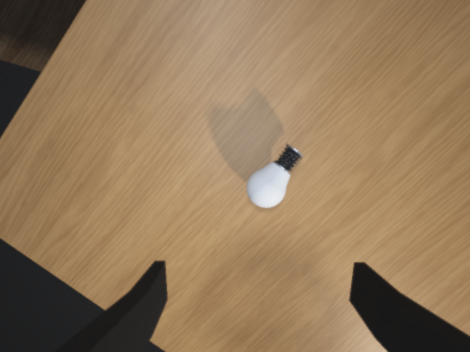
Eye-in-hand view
**Give the lateral move that would center the gripper on the bulb.**
right: 1.7 centimetres

**For alignment with the point at column 456, row 149, what lateral step should the arm take?**
right: 16.6 centimetres

**Determine if the end effector, advanced 5 centimetres along its pointing direction, would still be short of the point at column 204, row 102. Return a boolean.**
true

**What is the lateral distance, with direction, from the gripper tips to the point at column 204, row 102?**
left: 3.5 centimetres

**What's the approach-axis offset to the bulb from the fingertips?**
about 8.5 centimetres

**Is the point at column 338, row 216 sitting left or right of the fingertips?**
right

